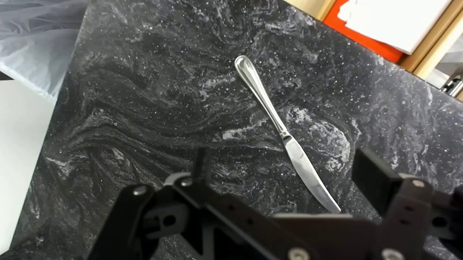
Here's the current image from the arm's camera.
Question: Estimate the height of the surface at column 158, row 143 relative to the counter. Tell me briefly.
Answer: The surface at column 158, row 143 is 0 mm above the counter.

